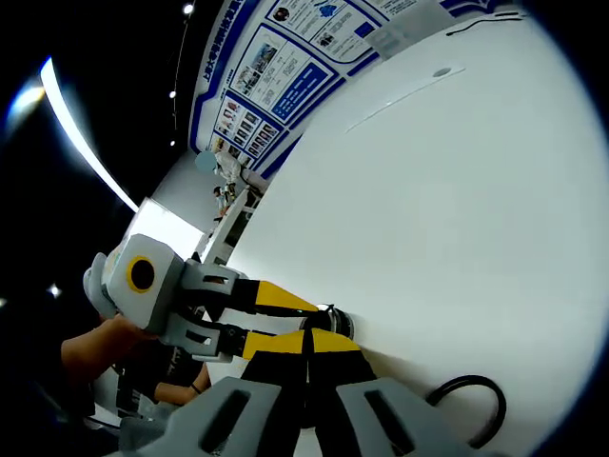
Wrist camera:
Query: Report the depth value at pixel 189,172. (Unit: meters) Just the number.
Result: 3.76
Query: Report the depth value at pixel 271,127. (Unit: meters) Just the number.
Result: 2.60
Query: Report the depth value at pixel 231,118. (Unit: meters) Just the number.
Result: 2.62
